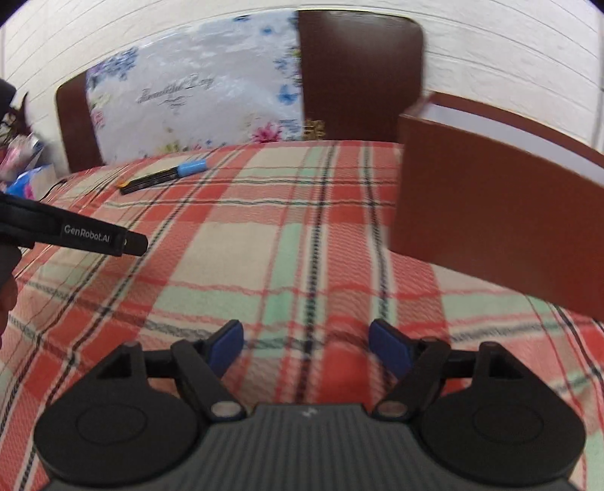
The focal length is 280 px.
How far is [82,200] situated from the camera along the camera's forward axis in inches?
12.71

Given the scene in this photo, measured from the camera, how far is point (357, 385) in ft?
0.430

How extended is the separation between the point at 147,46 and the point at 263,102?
0.273 m

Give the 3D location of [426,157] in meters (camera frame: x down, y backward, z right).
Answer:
(-0.063, -0.153, 0.071)

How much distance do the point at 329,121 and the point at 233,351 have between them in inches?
16.47

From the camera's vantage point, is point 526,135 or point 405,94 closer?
point 526,135

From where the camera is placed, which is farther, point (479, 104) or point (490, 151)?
point (479, 104)

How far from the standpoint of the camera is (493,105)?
22.7 centimetres

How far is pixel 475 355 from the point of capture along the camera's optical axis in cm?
7.8

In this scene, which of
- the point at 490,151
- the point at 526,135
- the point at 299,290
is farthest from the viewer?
the point at 526,135

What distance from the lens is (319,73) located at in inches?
14.82

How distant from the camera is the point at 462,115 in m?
0.246

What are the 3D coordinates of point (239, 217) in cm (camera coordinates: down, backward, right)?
(-4.1, -25.5, -6.6)

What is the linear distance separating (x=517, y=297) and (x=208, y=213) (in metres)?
0.280

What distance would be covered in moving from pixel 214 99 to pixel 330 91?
0.656 ft

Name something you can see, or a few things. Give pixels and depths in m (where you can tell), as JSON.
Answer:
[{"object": "dark brown headboard", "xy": [359, 76], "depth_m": 0.373}, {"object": "wall", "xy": [509, 56]}, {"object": "checked cloth", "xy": [264, 241], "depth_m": 0.227}, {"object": "flowery white sheet", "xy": [196, 98], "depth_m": 0.411}]

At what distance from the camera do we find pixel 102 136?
0.453 metres

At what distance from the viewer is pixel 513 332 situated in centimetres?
14.0
